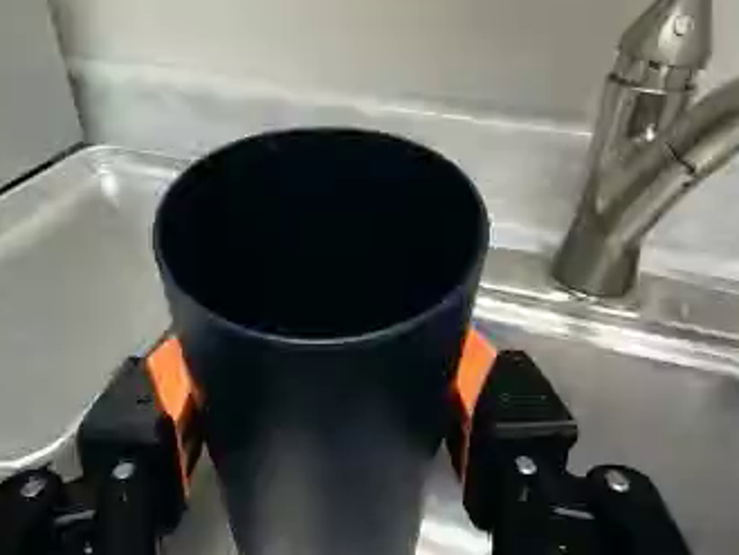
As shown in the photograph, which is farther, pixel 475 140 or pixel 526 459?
pixel 475 140

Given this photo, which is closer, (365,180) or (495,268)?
(365,180)

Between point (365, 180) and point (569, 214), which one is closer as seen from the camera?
point (365, 180)

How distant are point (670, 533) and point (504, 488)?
3.3 centimetres

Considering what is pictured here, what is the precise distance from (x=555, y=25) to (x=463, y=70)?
75 millimetres

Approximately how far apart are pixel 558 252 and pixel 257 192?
11.30 inches

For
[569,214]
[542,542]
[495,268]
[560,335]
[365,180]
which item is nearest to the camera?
[542,542]

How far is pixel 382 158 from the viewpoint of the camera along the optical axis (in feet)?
0.520

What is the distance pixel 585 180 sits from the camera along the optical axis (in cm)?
35.5

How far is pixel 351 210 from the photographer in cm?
16.8

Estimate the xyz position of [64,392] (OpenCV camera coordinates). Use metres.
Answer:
(-0.179, 0.068, 0.303)

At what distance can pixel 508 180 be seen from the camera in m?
0.453

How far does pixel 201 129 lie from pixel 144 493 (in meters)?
0.446

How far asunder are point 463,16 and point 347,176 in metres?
0.315

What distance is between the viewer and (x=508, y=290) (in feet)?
1.295

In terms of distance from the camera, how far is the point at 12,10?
0.392 metres

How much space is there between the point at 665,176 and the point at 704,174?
0.018 m

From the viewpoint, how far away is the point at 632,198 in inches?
12.47

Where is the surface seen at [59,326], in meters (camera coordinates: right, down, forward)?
(-0.211, 0.034, 0.348)

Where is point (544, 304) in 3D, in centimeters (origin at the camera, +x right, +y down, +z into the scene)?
(12.1, 1.8, 38.5)

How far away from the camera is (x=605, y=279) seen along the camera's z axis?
37.0 centimetres

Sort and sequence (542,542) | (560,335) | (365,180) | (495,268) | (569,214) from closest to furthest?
(542,542) < (365,180) < (560,335) < (495,268) < (569,214)

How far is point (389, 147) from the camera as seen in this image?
156 mm
